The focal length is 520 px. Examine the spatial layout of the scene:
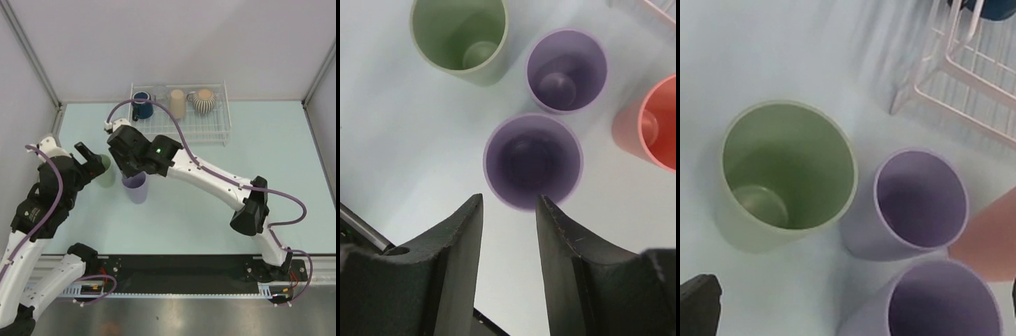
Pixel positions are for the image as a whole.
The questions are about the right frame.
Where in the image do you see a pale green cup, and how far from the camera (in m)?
(785, 175), 0.417 m

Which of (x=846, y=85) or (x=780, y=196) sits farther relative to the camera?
(x=846, y=85)

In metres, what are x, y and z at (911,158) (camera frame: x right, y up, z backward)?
(0.048, 0.006, -0.393)

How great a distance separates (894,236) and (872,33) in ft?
0.860

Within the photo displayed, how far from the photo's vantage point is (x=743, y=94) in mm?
467

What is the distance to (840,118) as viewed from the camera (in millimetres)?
493

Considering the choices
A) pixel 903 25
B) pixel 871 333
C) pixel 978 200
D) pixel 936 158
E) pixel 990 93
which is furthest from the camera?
pixel 903 25

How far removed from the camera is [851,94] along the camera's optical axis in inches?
19.96

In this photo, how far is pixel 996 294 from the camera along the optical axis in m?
0.484

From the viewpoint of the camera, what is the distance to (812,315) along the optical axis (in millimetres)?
417

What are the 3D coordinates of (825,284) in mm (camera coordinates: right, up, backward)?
(-19, -98, -430)

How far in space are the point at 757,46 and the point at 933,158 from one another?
204 mm

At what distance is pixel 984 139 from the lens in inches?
21.46

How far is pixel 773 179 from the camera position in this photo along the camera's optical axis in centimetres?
43.1

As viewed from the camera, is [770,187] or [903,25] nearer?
[770,187]

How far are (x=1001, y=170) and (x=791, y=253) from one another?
247 mm

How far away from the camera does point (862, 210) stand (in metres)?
0.379

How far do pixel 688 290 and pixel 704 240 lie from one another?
29.3 cm
